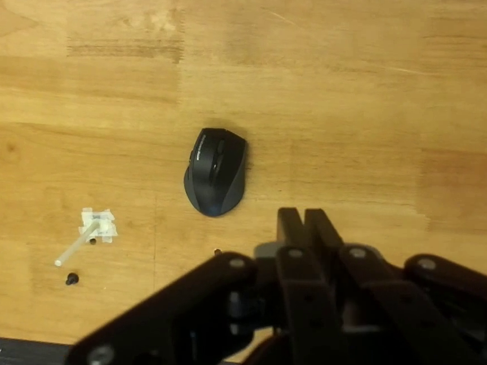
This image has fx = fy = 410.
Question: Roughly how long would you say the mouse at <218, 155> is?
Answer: Estimated 10.1 cm.

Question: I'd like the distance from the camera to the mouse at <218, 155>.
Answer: Maybe 45.1 cm.

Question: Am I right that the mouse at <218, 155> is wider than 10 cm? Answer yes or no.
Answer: no

